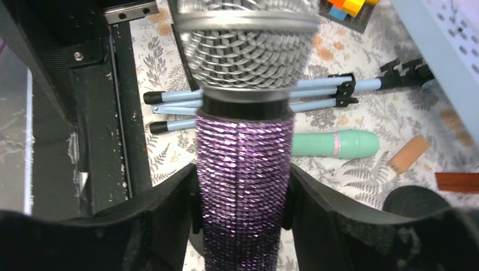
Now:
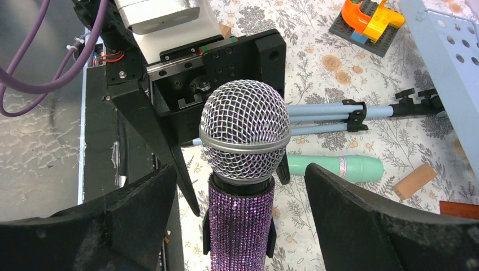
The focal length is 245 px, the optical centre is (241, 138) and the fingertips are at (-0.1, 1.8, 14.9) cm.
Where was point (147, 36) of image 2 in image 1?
out of view
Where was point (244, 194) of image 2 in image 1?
[255, 117]
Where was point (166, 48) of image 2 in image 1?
out of view
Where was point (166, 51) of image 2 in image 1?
out of view
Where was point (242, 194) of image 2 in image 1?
[252, 117]
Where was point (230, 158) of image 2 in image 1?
[236, 45]
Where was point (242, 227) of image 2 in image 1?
[255, 172]
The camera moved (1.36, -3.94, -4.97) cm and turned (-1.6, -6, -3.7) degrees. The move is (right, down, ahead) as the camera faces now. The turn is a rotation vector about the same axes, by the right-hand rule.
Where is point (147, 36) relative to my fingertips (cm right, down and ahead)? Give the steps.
Match in image 1: out of view, so can't triangulate
Depth by eye ≈ 16.8 cm
Right of the camera ≈ -6.6 cm
Down from the camera ≈ -7.0 cm
Offset = (right, down, depth) - fingertips = (-6.6, -7.0, 16.8) - (-0.1, 1.8, 14.9) = (-6.5, -8.8, 1.9) cm
Between the fingers? no
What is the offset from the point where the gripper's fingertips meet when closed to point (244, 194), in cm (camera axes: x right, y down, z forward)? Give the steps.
Match in image 1: (255, 117)
Lens distortion: small
With the camera's turn undone = (255, 117) rotated by (1.6, 6, 3.7) degrees = (283, 112)
Parallax in y = 112 - 194 = -82 px
Pixels from centre = 112 - 138 = -26 px
Depth = (focal length × move down - pixels from centre × move ahead) / parallax = (245 × (-3.94) - (-26) × (-4.97)) / (-82) = (-965.3 - 129.22) / (-82) = -1094.52 / (-82) = 13.3 cm
Right of the camera = (x - centre x) × depth / focal length = (244 - 241) × 13.3 / 245 = 0.2 cm
Down from the camera = (y - centre y) × depth / focal length = (194 - 138) × 13.3 / 245 = 3.0 cm
Offset = (right, down, depth) - fingertips = (0.2, 3.0, 13.3) - (-0.1, 1.8, 14.9) = (0.3, 1.2, -1.6) cm
Between the fingers? yes
